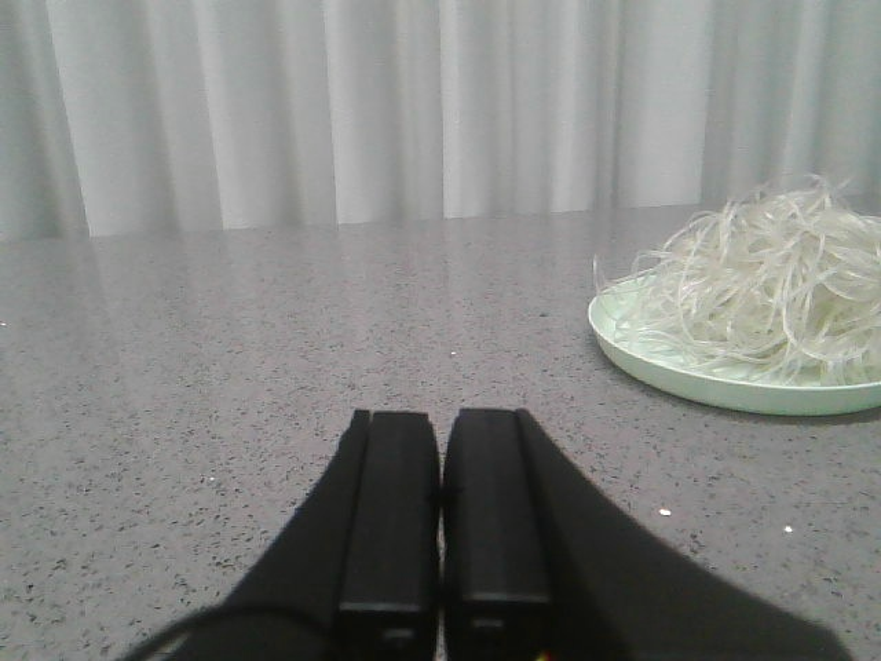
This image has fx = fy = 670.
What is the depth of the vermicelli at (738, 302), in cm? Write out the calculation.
Real size: about 9.8 cm
Edges: (738, 201), (738, 379)
Size in the image = 379 - 201 = 178 px
Distance = focal length * real size / size in the image = 670 * 9.8 / 178 = 36.9 cm
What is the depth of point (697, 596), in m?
0.07
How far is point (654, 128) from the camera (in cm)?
78.5
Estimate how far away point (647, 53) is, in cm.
76.3
